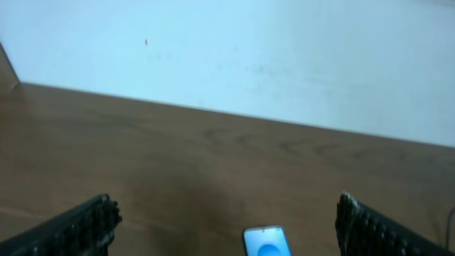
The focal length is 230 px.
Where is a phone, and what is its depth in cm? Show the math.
Position in the image: (264, 239)
Opposite edges: (244, 241), (286, 241)
Size in the image = 286 - 244 = 42 px
Real size ≈ 7.3 cm
Depth = focal length × real size / size in the image = 230 × 7.3 / 42 = 40.0 cm
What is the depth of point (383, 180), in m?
0.550
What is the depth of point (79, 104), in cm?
58.0
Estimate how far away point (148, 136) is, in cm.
53.5
